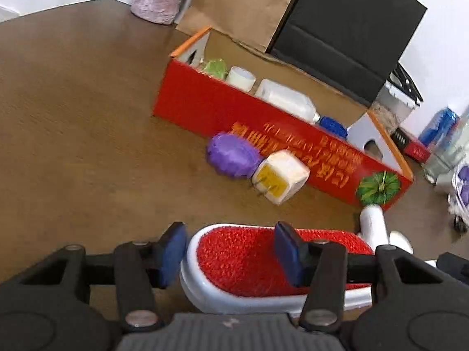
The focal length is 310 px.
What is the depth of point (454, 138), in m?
0.683
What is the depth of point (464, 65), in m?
0.628
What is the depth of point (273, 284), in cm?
12.7
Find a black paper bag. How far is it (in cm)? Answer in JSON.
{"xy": [346, 31], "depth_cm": 56.4}
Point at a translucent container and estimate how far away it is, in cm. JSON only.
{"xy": [280, 96], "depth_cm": 44.8}
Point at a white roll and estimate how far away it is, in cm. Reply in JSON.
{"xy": [239, 77], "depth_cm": 47.5}
